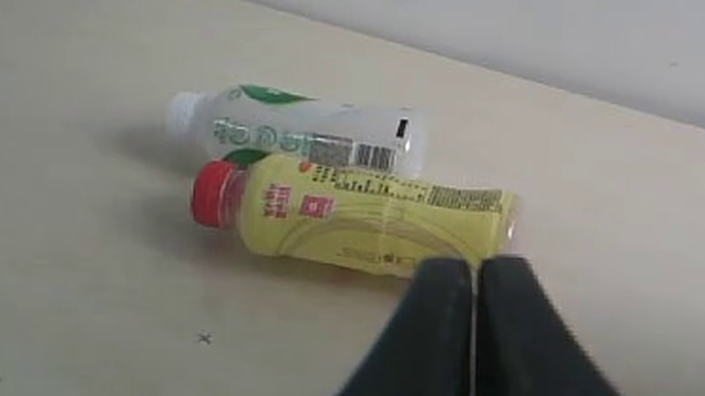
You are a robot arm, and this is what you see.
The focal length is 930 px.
Measured end to end, the bottle at x=364, y=220 is approximately 191 mm.
The camera is separated from the white cap at x=182, y=107 by 645 mm.
The breadth of the bottle at x=364, y=220 is about 57 mm.
